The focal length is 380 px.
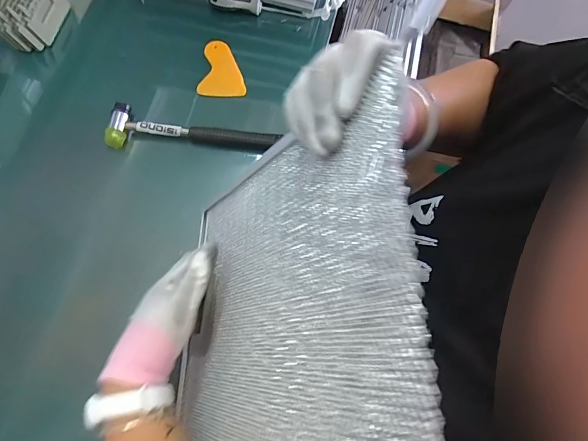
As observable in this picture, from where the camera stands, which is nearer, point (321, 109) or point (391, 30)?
point (321, 109)

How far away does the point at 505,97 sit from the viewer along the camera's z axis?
1.140 ft

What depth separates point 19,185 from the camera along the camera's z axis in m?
0.816

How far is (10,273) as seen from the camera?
850mm

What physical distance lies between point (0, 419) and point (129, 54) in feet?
2.700

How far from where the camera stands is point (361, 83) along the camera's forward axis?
0.236 m

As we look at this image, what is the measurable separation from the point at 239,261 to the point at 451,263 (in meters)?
0.216

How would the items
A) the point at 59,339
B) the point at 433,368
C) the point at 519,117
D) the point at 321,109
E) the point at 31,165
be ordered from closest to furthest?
1. the point at 433,368
2. the point at 321,109
3. the point at 519,117
4. the point at 31,165
5. the point at 59,339

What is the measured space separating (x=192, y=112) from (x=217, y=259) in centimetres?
54.5

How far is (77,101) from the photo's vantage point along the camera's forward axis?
802mm

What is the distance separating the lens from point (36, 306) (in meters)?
0.886

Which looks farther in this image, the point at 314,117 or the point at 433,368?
the point at 314,117

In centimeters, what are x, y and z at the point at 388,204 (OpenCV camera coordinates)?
(8.2, -1.4, 32.9)

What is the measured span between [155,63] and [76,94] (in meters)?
0.183

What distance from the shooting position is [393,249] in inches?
12.74

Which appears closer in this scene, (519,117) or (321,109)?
(321,109)

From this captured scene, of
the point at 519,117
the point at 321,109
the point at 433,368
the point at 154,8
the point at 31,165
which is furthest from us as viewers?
the point at 31,165

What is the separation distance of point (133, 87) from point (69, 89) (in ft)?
0.415

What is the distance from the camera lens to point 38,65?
1.972ft

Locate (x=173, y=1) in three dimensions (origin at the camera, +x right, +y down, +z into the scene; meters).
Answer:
(-0.209, -0.379, 0.657)

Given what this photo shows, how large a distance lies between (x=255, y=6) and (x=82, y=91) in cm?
43.3

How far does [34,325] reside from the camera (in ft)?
2.909

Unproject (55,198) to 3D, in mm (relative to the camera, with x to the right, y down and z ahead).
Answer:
(-542, -51, 862)
